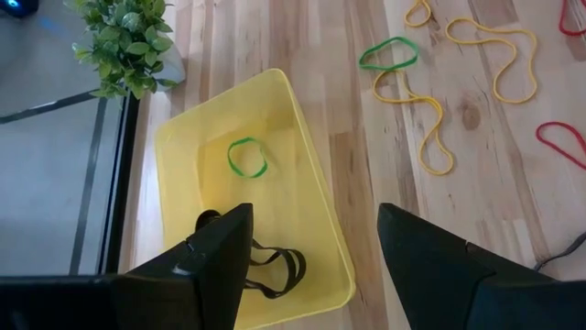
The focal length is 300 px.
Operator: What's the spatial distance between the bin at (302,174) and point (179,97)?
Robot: 25.5 cm
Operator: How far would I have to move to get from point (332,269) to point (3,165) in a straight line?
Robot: 294.8 cm
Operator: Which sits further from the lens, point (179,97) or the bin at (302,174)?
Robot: point (179,97)
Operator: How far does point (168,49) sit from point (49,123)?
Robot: 241.9 cm
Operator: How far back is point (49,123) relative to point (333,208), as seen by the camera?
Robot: 182.7 cm
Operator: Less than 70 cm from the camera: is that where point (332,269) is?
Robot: yes
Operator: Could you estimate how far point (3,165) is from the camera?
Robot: 222.0 cm
